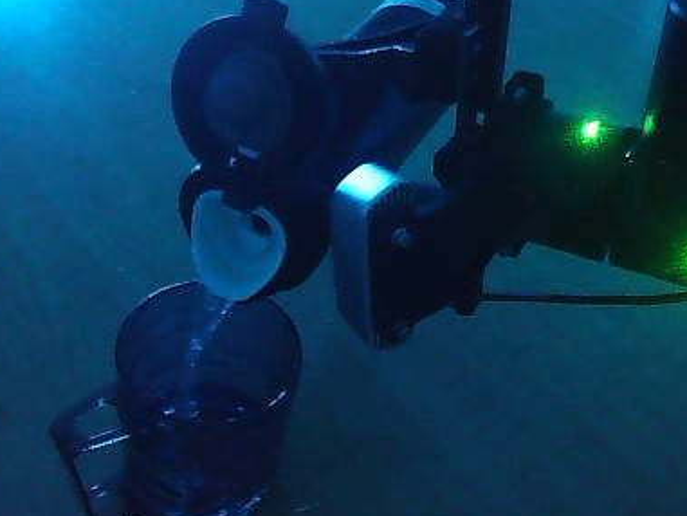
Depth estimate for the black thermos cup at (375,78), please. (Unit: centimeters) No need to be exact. 33 cm.
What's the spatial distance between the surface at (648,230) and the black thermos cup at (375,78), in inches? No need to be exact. 5 in.
